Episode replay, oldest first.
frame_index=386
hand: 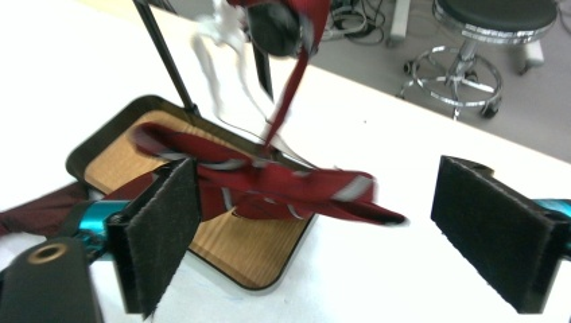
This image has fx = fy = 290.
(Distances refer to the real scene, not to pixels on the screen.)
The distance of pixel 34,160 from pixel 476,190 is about 343 millimeters.
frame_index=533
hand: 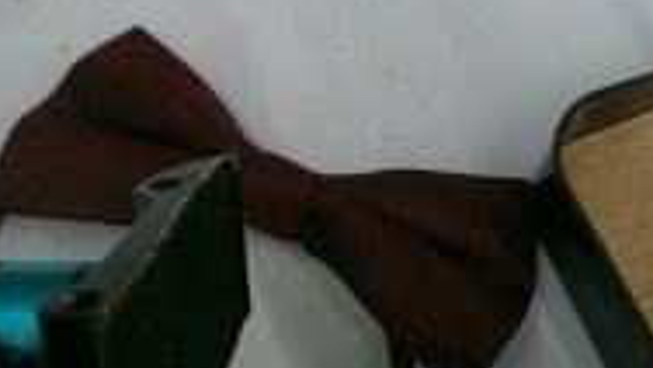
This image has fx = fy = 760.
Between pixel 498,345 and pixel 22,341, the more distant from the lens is pixel 498,345.
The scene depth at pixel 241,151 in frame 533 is 178 millimeters.
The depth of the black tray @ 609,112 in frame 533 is 177 millimeters.
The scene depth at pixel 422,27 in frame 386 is 1450 millimeters.
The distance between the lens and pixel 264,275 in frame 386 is 205 millimeters.
